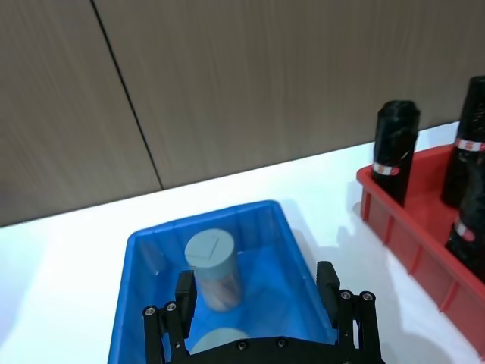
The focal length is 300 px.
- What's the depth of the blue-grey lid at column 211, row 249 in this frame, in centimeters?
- In camera coordinates, the blue-grey lid at column 211, row 249 has a depth of 28.9 centimeters.
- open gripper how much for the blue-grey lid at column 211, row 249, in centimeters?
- Width-wise, the blue-grey lid at column 211, row 249 comes in at 4.8 centimeters.
